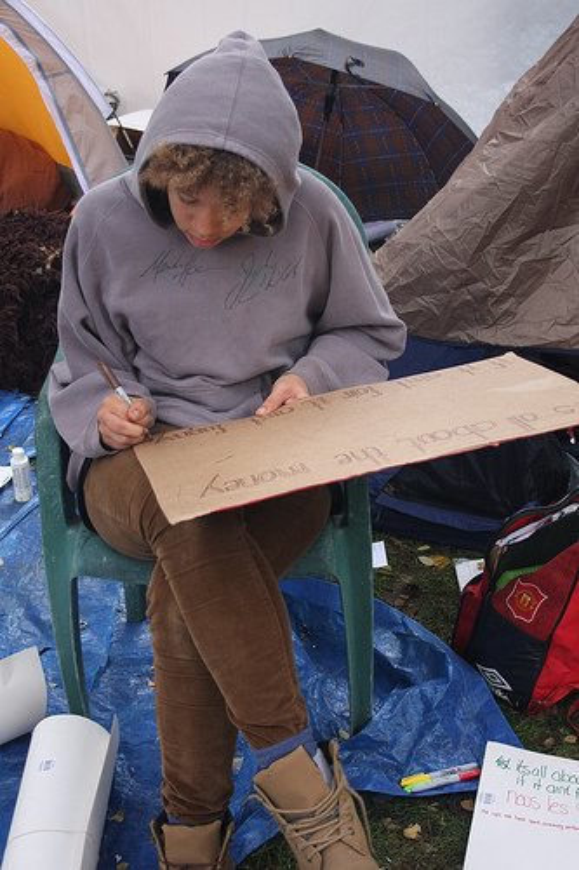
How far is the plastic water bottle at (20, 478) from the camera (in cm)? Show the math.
Endpoints: (17, 446), (24, 503)
Real size ≈ 15.7 cm
Size in pixels = √((24 - 17)² + (503 - 446)²) = 57 px
Focal length ≈ 800 px
Distance from the camera = focal length · real size / size in pixels = 800 · 15.7 / 57 = 220.4 cm
